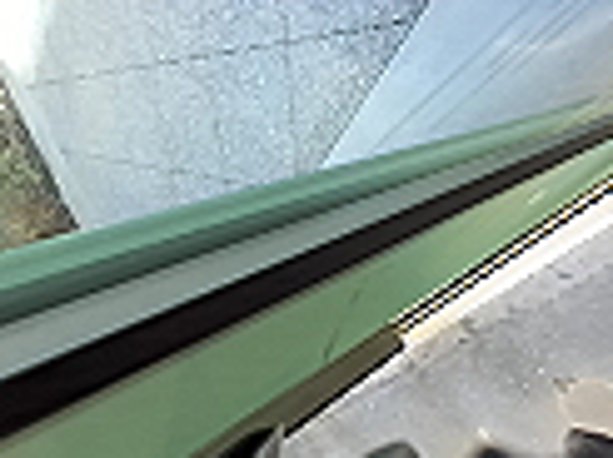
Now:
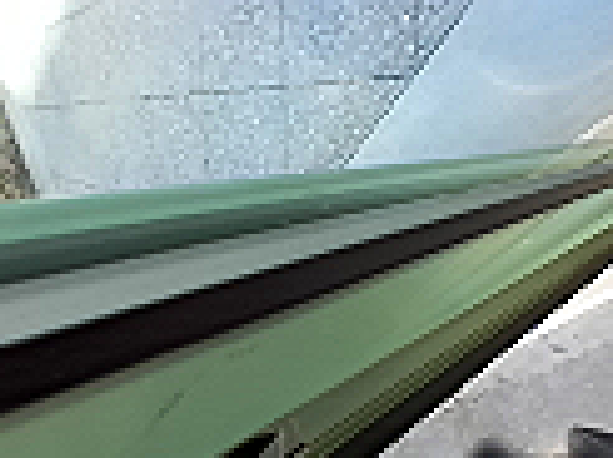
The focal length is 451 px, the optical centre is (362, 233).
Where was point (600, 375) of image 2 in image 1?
[604, 296]
